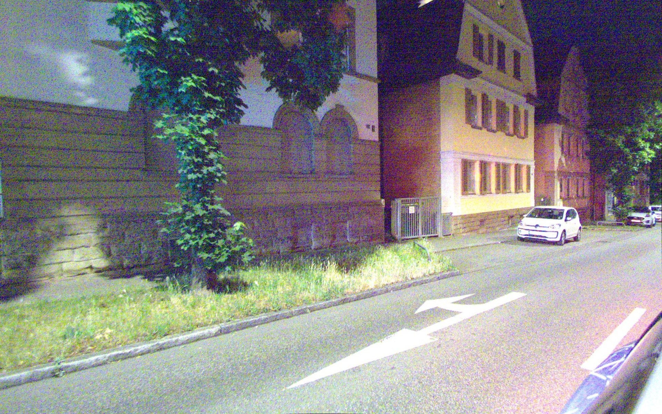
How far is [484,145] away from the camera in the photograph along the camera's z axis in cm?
1629

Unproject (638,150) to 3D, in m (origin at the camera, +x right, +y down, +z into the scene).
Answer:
(20.18, -3.27, 22.17)

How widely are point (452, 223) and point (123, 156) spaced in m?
12.4

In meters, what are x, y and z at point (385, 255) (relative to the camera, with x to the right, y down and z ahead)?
(1.35, 1.15, 7.88)

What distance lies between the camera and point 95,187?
6.34m

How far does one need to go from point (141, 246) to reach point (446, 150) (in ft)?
40.5

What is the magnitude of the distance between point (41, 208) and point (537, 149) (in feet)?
88.2

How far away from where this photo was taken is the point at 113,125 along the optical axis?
21.4 ft

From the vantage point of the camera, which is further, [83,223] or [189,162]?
[83,223]

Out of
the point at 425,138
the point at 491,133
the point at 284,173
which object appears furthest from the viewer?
the point at 491,133

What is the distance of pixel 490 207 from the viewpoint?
55.1 ft

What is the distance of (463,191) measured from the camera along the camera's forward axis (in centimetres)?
1506

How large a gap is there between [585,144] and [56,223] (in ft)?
112

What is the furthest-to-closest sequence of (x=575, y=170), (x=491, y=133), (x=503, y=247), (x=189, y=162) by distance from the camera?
(x=575, y=170)
(x=491, y=133)
(x=503, y=247)
(x=189, y=162)

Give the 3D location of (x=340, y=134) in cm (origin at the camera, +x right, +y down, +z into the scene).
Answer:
(43, -203, 1056)

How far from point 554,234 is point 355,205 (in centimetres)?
834

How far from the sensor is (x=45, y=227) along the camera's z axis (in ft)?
19.2

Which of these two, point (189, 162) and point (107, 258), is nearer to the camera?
point (189, 162)

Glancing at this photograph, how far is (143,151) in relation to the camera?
6.99 metres

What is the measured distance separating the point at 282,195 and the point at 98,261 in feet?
13.9

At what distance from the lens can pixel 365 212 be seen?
10922mm

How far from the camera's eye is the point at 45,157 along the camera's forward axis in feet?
19.3
